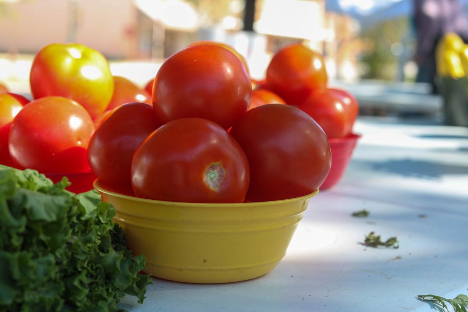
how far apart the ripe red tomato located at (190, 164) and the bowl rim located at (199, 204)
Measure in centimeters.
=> 2.7
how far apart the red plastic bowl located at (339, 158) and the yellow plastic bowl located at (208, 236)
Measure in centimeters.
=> 33.5
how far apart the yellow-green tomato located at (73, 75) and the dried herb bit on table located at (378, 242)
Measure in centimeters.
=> 28.7
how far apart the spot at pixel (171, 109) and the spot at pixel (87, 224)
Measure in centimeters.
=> 11.7
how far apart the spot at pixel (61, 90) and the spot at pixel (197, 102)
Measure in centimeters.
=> 16.0
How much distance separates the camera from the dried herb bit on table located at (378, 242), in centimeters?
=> 68.0
